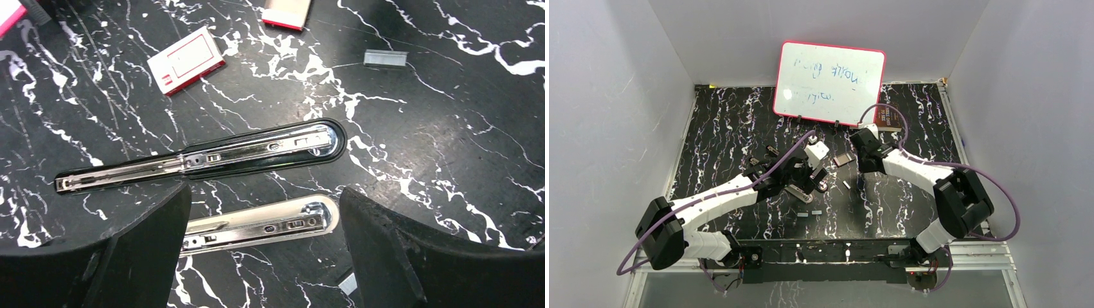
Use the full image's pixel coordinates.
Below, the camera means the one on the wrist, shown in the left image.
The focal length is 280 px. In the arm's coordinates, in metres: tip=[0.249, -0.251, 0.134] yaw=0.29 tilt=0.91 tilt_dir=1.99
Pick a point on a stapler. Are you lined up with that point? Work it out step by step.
Stapler: at (199, 157)
Where the gripper would land if lowered straight down: (285, 177)
Offset right in the image: about -0.074 m
Offset up in the image: about 0.018 m
Image right, in the arm's axes = (cos(yaw), sin(yaw)) = (cos(0.29), sin(0.29)) = (0.958, 0.286)
Image up, in the arm's axes = (-sin(yaw), cos(yaw)) = (-0.286, 0.958)
Move = offset right * image right + offset up * image up = -0.074 * (0.958, 0.286) + 0.018 * (-0.286, 0.958) = (-0.076, -0.004) m
Target = tip + move = (0.249, -0.251) + (-0.076, -0.004) = (0.173, -0.255) m
Length of the move = sqrt((-0.076)^2 + (-0.004)^2) = 0.076 m
Lined up (within 0.02 m)? 0.076 >= 0.02, so no
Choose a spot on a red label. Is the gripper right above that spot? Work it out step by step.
Red label: at (187, 59)
Where the gripper would land if lowered straight down: (285, 177)
Offset right in the image: about -0.094 m
Offset up in the image: about 0.114 m
Image right, in the arm's axes = (cos(yaw), sin(yaw)) = (cos(0.29), sin(0.29)) = (0.958, 0.286)
Image up, in the arm's axes = (-sin(yaw), cos(yaw)) = (-0.286, 0.958)
Move = offset right * image right + offset up * image up = -0.094 * (0.958, 0.286) + 0.114 * (-0.286, 0.958) = (-0.123, 0.082) m
Target = tip + move = (0.249, -0.251) + (-0.123, 0.082) = (0.126, -0.169) m
Length of the move = sqrt((-0.123)^2 + 0.082^2) = 0.148 m
Lined up (within 0.02 m)? 0.148 >= 0.02, so no
